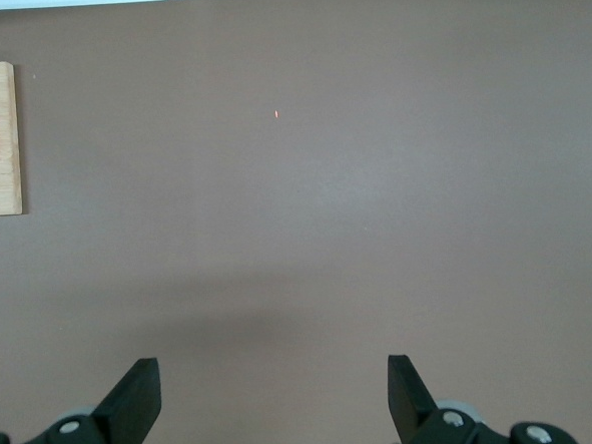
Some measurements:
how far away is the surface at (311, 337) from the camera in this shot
The camera is 24.6 inches from the surface at (311, 337).
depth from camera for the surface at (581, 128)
About 24.2 inches.
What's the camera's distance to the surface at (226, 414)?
Depth: 24.7 inches.
